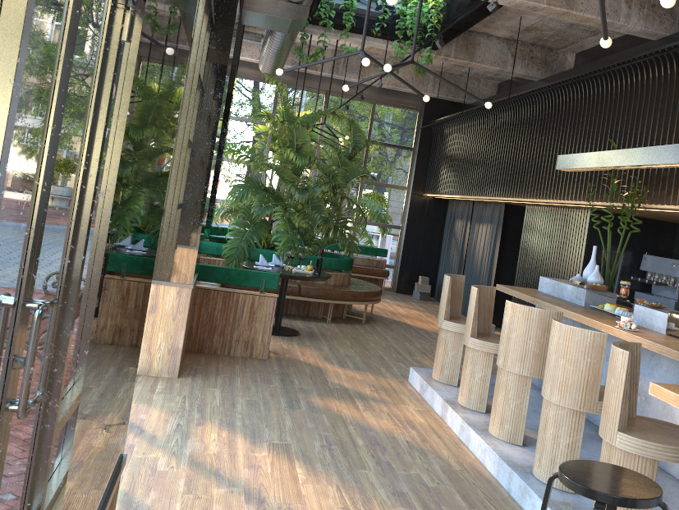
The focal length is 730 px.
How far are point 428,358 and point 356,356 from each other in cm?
93

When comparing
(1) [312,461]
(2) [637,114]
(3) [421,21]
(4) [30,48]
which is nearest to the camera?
(4) [30,48]

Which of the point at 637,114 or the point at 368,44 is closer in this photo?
the point at 637,114

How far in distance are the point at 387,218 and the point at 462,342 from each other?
328 inches

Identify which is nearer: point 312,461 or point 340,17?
point 312,461

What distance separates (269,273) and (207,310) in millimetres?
679

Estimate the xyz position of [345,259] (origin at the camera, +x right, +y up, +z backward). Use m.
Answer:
(0.09, -0.07, -10.53)

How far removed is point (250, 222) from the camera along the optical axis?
10332 mm

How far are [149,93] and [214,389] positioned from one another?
15.8 ft

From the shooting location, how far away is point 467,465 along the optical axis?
5044 millimetres

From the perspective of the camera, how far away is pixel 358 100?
1452cm

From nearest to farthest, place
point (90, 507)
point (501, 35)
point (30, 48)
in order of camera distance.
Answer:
point (30, 48) → point (90, 507) → point (501, 35)

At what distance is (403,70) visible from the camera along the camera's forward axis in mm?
13710

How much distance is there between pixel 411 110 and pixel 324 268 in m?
5.59

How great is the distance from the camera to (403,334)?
994cm

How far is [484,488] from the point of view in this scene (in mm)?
4655

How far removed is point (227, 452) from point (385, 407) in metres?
1.83

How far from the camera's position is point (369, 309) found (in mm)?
11919

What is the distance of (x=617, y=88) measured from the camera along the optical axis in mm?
7407

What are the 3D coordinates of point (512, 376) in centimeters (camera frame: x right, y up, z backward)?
(123, -86, -516)

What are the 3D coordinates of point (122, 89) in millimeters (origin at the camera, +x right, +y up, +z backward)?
(-371, 286, -1277)

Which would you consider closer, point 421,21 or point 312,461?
point 312,461

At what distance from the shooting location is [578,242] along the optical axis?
8924 mm
